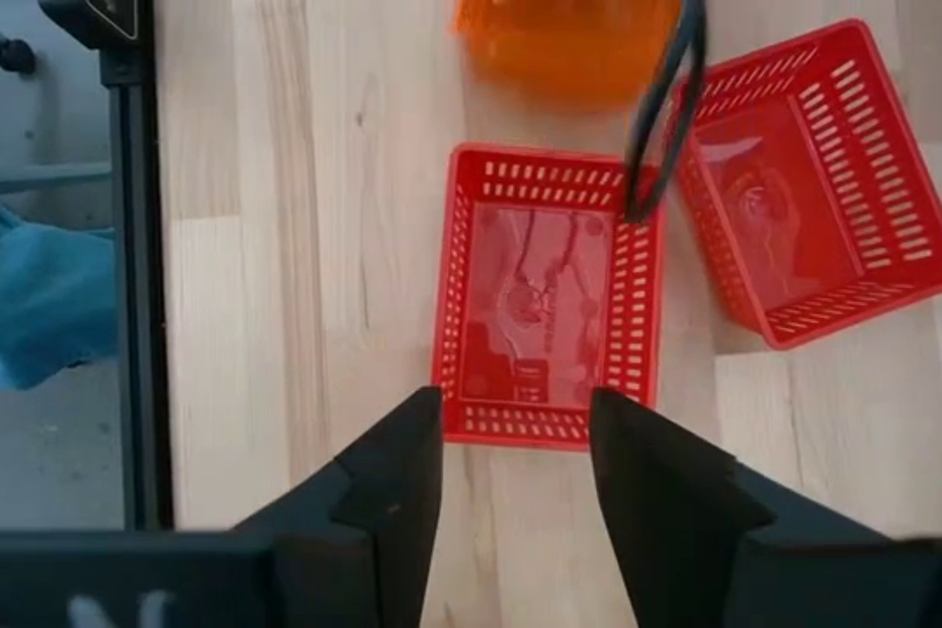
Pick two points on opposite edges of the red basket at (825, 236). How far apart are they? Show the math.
True size ≈ 15.2 cm
Edges: (758, 52), (858, 324)
Size in the image = √((858 − 758)² + (324 − 52)²) = 290 px
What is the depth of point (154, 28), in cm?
35.1
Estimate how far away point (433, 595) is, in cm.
33.5
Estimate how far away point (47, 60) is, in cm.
109.3
